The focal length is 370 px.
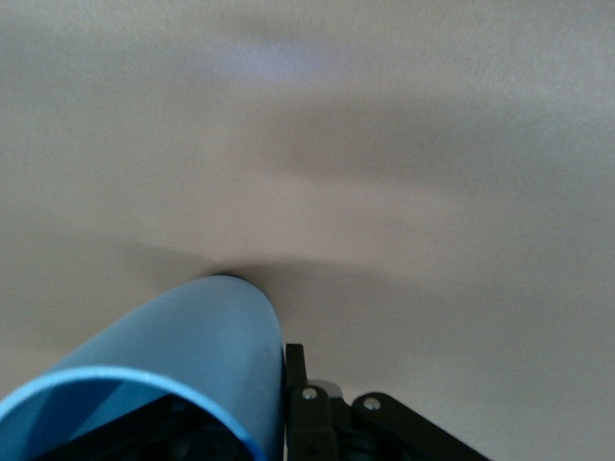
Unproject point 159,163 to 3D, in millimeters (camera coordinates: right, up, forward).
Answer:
(-66, 30, 162)

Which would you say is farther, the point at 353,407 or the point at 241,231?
the point at 241,231

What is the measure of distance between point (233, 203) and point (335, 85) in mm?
67

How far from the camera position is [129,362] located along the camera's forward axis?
0.298 ft

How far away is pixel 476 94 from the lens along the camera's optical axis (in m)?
0.150

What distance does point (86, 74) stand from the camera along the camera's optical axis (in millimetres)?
148

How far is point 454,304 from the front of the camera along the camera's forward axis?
0.189 m

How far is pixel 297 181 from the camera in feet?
0.541

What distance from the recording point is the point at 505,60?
145 mm

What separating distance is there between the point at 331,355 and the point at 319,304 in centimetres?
3.3

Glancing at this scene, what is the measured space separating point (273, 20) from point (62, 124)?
0.098m

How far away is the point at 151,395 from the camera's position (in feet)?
0.524

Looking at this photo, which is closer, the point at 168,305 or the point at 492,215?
the point at 168,305

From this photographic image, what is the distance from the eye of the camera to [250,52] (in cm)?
14.5

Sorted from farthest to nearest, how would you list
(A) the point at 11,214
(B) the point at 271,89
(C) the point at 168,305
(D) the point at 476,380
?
(D) the point at 476,380 > (A) the point at 11,214 > (B) the point at 271,89 > (C) the point at 168,305

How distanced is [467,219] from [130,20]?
6.42 inches

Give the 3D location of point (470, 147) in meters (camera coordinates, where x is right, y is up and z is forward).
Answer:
(0.069, 0.036, 0.158)

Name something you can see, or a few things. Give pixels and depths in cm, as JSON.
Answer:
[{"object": "cup", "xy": [184, 354], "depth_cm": 9.9}]
